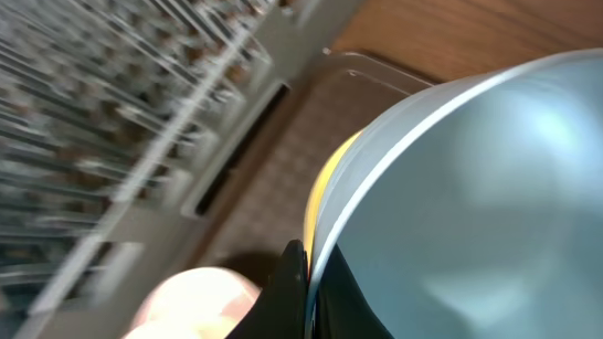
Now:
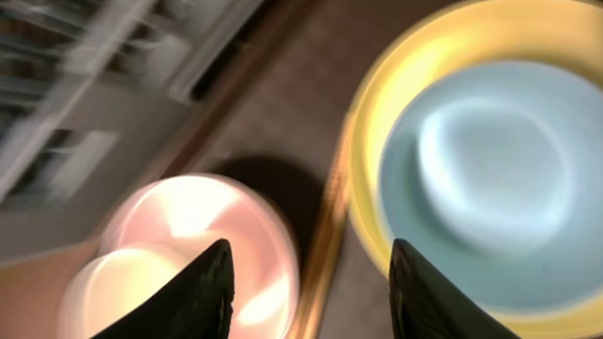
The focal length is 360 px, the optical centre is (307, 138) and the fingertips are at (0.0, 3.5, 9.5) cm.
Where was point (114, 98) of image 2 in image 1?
[143, 217]
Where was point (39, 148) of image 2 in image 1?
[90, 259]
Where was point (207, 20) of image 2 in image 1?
[205, 156]
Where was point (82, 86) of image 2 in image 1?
[123, 210]
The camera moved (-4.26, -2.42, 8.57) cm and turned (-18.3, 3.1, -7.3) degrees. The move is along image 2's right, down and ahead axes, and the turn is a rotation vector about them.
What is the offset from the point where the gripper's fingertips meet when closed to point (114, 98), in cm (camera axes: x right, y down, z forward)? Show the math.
Match in image 1: (143, 217)
Lens distortion: small
With the camera's turn undone = (143, 217) rotated by (18.3, -3.1, 7.3) degrees = (119, 78)
Shift in y = 78 − 98 = -20 px
Pixels from centre = 78 − 138 = -60 px
Depth = (focal length × move down − pixels from centre × move ahead) / shift = (360 × (-2.42) − (-60) × 8.57) / (-20) = (-871.2 − (-514.2)) / (-20) = -357 / (-20) = 17.9 cm
Right of the camera = (x − centre x) × depth / focal length = (114 − 307) × 17.9 / 360 = -9.6 cm
Down from the camera = (y − centre y) × depth / focal length = (98 − 138) × 17.9 / 360 = -2.0 cm
Offset = (right, down, depth) − fingertips = (-9.6, -2.0, 17.9) − (0.0, 3.5, 9.5) = (-9.6, -5.5, 8.4) cm
If I closed now, would that point be between the fingertips? no
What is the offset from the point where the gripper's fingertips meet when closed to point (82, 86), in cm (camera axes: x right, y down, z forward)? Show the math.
Match in image 1: (123, 210)
Lens distortion: small
With the camera's turn undone = (123, 210) rotated by (18.3, -3.1, 7.3) degrees = (98, 69)
Shift in y = 69 − 86 = -17 px
Pixels from centre = 69 − 138 = -69 px
Depth = (focal length × move down − pixels from centre × move ahead) / shift = (360 × (-2.42) − (-69) × 8.57) / (-17) = (-871.2 − (-591.33)) / (-17) = -279.87 / (-17) = 16.5 cm
Right of the camera = (x − centre x) × depth / focal length = (82 − 307) × 16.5 / 360 = -10.3 cm
Down from the camera = (y − centre y) × depth / focal length = (86 − 138) × 16.5 / 360 = -2.4 cm
Offset = (right, down, depth) − fingertips = (-10.3, -2.4, 16.5) − (0.0, 3.5, 9.5) = (-10.3, -5.9, 7.0) cm
If I closed now, would that point be between the fingertips? no
